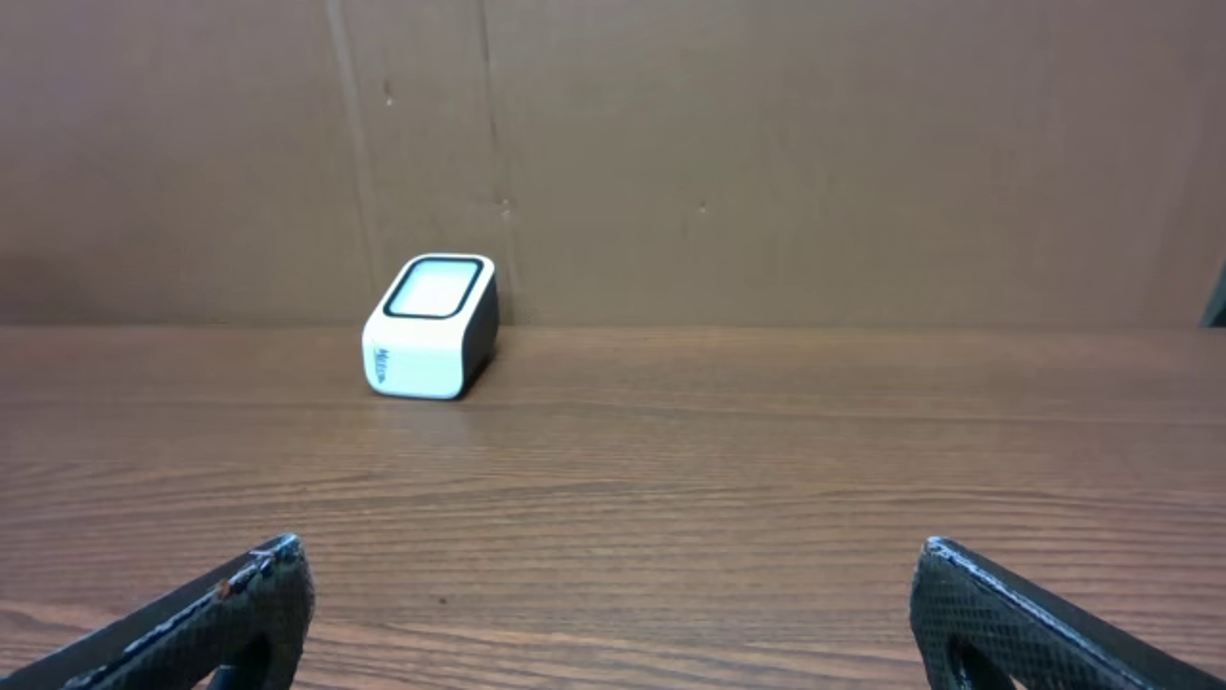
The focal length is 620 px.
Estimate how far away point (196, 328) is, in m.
0.69
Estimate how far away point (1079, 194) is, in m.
0.55
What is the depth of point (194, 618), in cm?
7.0
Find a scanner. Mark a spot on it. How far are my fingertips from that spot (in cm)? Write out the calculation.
Where the fingertips would meet: pixel (606, 570), depth ~ 9.5 cm
Scanner: pixel (431, 328), depth ~ 50.4 cm
Ahead = object depth - fingertip depth = 50.4 - 9.5 = 40.9 cm
Right of the fingertips ~ -14.2 cm
Down from the fingertips ~ -4.6 cm
Straight-line distance = sqrt(ahead**2 + right**2 + down**2) = sqrt(40.9**2 + (-14.2)**2 + (-4.6)**2) = 43.5 cm
